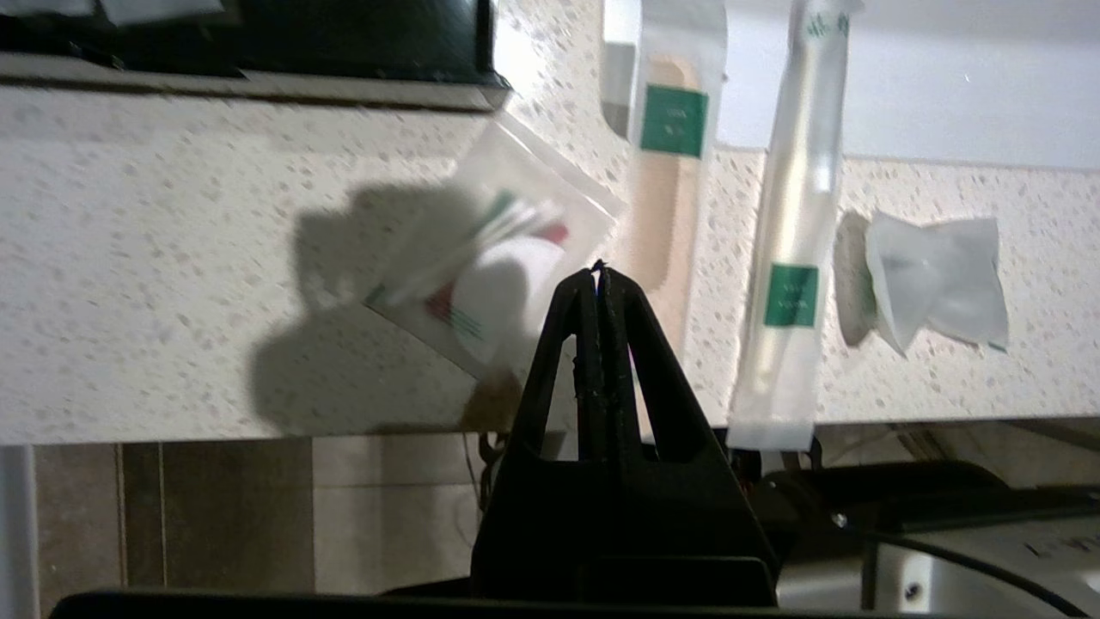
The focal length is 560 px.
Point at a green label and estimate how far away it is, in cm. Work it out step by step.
Position in the image: (674, 119)
Edge pixels: (669, 152), (678, 88)
Apparent size = sqrt((678 - 669)^2 + (152 - 88)^2) = 65 px
Physical size ≈ 2.8 cm
Depth = focal length * physical size / apparent size = 560 * 2.8 / 65 = 24.1 cm
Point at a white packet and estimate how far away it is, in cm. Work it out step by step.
Position in the image: (773, 405)
Edge pixels: (759, 219), (834, 228)
Apparent size = sqrt((834 - 759)^2 + (228 - 219)^2) = 76 px
Physical size ≈ 3.4 cm
Depth = focal length * physical size / apparent size = 560 * 3.4 / 76 = 25.1 cm
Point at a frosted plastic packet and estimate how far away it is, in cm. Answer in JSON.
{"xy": [930, 263], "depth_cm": 24.2}
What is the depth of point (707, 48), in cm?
24.5
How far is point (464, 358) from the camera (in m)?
0.242
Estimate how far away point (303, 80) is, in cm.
20.6
